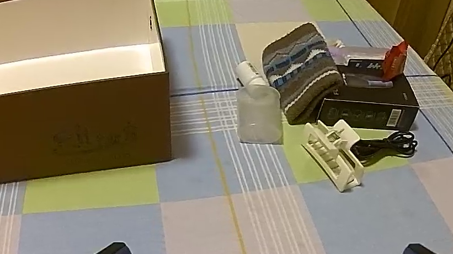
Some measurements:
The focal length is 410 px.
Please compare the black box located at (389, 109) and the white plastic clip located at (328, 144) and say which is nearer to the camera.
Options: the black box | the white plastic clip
the white plastic clip

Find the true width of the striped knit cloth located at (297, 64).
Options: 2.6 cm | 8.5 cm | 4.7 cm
8.5 cm

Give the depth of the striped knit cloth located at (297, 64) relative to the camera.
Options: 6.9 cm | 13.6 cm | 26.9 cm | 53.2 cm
53.2 cm

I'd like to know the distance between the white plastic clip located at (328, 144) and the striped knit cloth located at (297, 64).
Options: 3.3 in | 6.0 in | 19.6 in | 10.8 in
6.0 in

